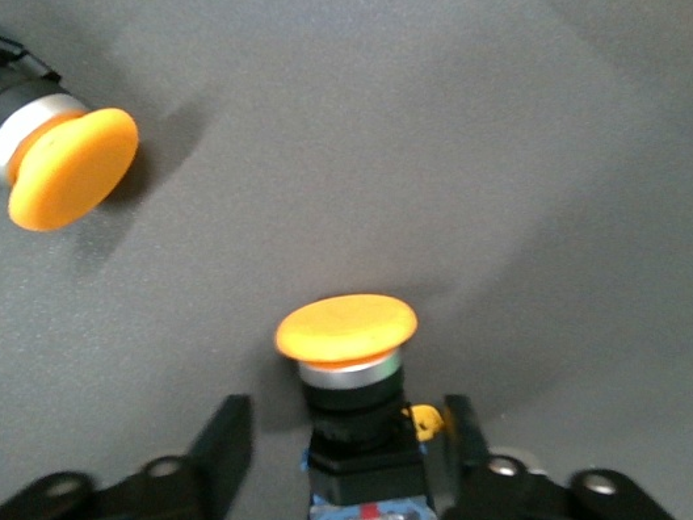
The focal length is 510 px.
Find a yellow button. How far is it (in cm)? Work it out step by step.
Position in the image: (349, 328)
Endpoints: (275, 340), (416, 320)
Apparent span = √((416 - 275)² + (340 - 320)²) = 142 px
True span ≈ 4.0 cm
Depth = focal length · true span / apparent span = 510 · 4.0 / 142 = 14.4 cm
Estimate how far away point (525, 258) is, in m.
0.163
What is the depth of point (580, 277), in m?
0.165
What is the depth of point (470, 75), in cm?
15.4
